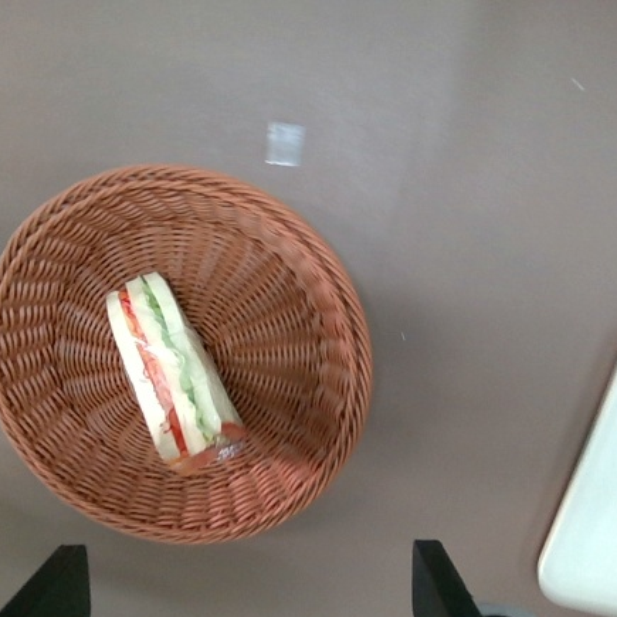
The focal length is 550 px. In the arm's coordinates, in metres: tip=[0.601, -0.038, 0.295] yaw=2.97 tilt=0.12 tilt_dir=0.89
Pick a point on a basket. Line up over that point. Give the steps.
Basket: at (30, 284)
Spot straight below the gripper: (292, 316)
Offset right in the image ≈ -0.199 m
Offset up in the image ≈ 0.029 m
Image right, in the arm's axes = (cos(yaw), sin(yaw)) = (cos(2.97), sin(2.97)) = (-0.985, 0.171)
Image up, in the arm's axes = (-sin(yaw), cos(yaw)) = (-0.171, -0.985)
Move = offset right × image right + offset up × image up = -0.199 × (-0.985, 0.171) + 0.029 × (-0.171, -0.985) = (0.191, -0.063) m
Target = tip + move = (0.601, -0.038) + (0.191, -0.063) = (0.792, -0.101) m
Length of the move = √(0.191² + (-0.063)²) = 0.201 m
Lined up to begin with (within 0.02 m)? 0.201 ≥ 0.02, so no
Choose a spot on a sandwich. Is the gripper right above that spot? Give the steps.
Sandwich: at (172, 372)
Spot straight below the gripper: (292, 316)
Offset right in the image ≈ -0.077 m
Offset up in the image ≈ -0.023 m
Image right, in the arm's axes = (cos(yaw), sin(yaw)) = (cos(2.97), sin(2.97)) = (-0.985, 0.171)
Image up, in the arm's axes = (-sin(yaw), cos(yaw)) = (-0.171, -0.985)
Move = offset right × image right + offset up × image up = -0.077 × (-0.985, 0.171) + (-0.023) × (-0.171, -0.985) = (0.080, 0.009) m
Target = tip + move = (0.601, -0.038) + (0.080, 0.009) = (0.681, -0.029) m
Length of the move = √(0.080² + 0.009²) = 0.081 m
Lined up (within 0.02 m)? 0.081 ≥ 0.02, so no
